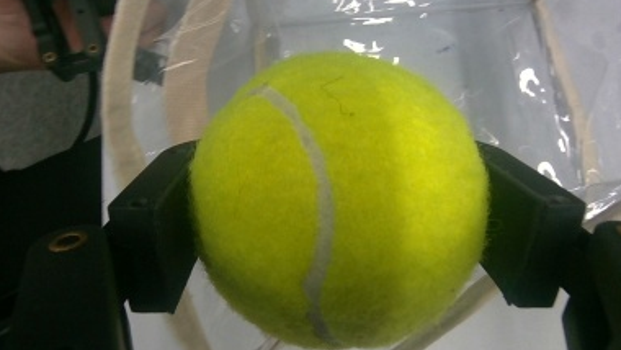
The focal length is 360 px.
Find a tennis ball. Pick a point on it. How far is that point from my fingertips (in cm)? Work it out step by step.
Where the fingertips would meet: at (331, 190), depth ≈ 11.2 cm
Tennis ball: at (339, 175), depth ≈ 6.6 cm
Ahead = object depth − fingertip depth = 6.6 − 11.2 = -4.6 cm
Right of the fingertips ≈ -0.2 cm
Down from the fingertips ≈ -0.5 cm
Straight-line distance = √(ahead² + right² + down²) = √((-4.6)² + (-0.2)² + (-0.5)²) = 4.6 cm
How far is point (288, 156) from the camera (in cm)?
6.8
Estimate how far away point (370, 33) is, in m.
0.31
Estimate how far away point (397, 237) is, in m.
0.07
